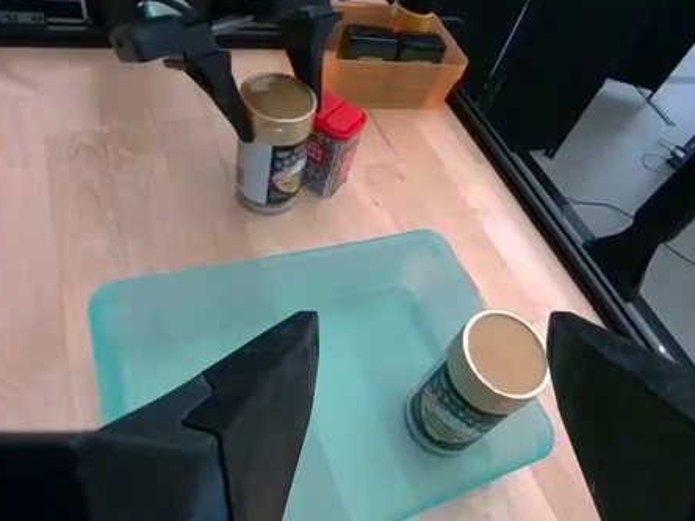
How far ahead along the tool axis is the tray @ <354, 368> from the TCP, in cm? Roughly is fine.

Approx. 23 centimetres.

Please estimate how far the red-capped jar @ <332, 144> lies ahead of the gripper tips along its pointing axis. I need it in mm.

Roughly 345 millimetres.

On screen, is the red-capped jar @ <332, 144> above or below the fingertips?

The red-capped jar @ <332, 144> appears above the fingertips in the photo.

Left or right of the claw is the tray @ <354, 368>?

My answer: left.

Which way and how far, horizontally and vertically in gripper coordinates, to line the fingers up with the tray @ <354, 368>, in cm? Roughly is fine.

It's 3 centimetres to the left and 17 centimetres down in the gripper's frame.

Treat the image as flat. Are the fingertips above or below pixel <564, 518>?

In the image, the fingertips are above pixel <564, 518>.

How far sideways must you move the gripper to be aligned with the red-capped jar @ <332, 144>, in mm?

Roughly 57 millimetres to the left.

